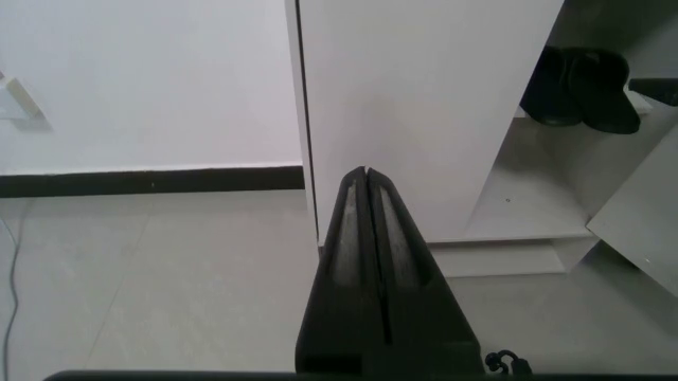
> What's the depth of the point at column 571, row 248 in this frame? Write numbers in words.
Sixty-two centimetres.
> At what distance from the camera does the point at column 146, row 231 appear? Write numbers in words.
Seventy centimetres.
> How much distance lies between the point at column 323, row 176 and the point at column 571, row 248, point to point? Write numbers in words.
Fifty-one centimetres.
